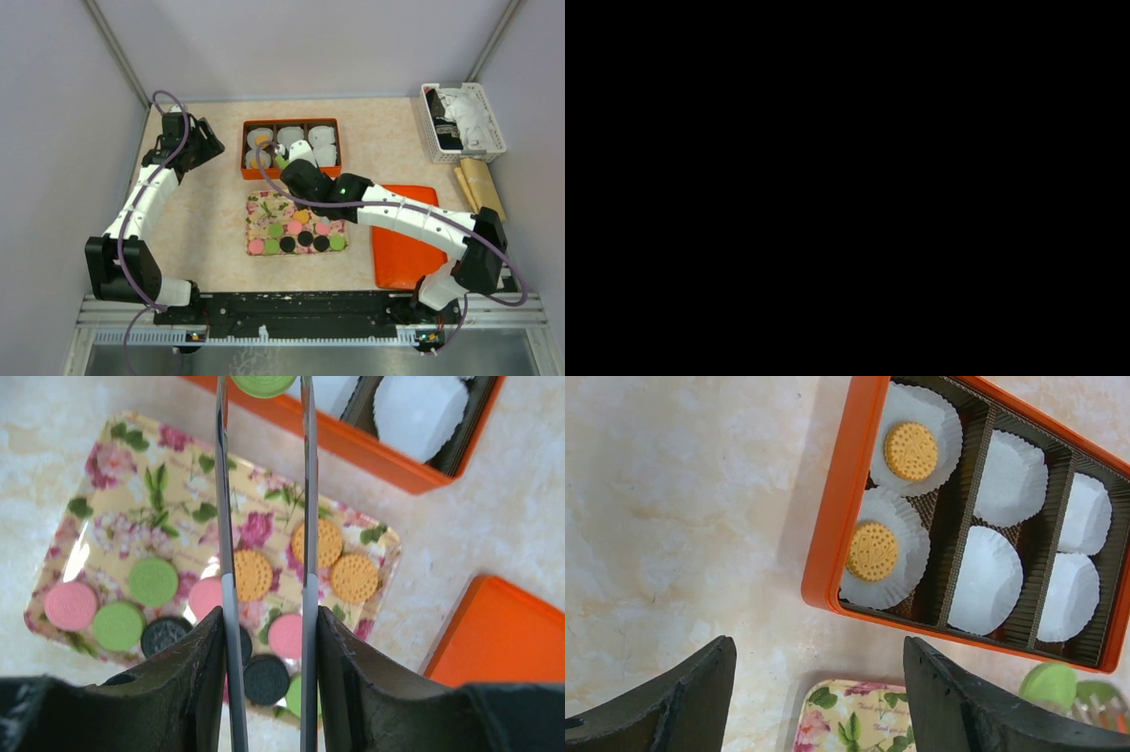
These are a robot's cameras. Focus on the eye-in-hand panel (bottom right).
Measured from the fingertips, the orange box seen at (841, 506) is 0.169 meters away.
